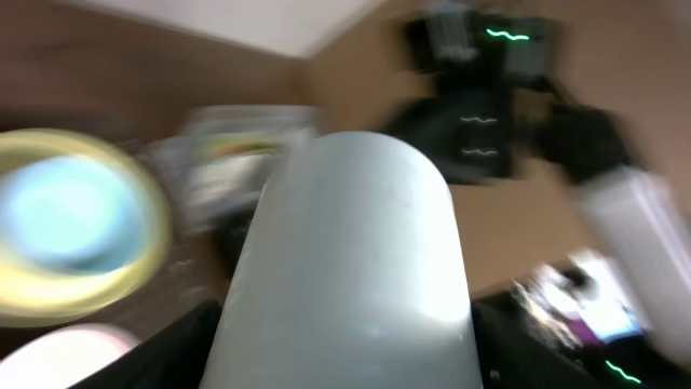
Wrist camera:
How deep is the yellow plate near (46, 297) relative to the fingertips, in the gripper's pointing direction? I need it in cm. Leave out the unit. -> 16.8
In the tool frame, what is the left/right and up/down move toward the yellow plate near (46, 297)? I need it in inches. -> left by 10.7 and down by 5.8
